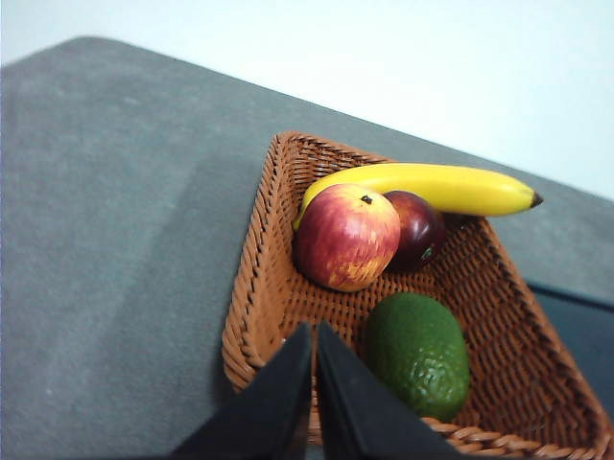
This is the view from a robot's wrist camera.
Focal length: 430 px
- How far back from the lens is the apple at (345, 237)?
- 11.0 inches
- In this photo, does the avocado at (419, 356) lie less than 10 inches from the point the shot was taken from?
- Yes
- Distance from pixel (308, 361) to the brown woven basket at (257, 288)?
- 4.7 inches
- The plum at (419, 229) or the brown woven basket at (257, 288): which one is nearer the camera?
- The brown woven basket
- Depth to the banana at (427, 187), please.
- 14.5 inches
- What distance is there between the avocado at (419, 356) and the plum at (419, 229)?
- 5.4 inches
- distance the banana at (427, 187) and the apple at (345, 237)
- 4.9 inches
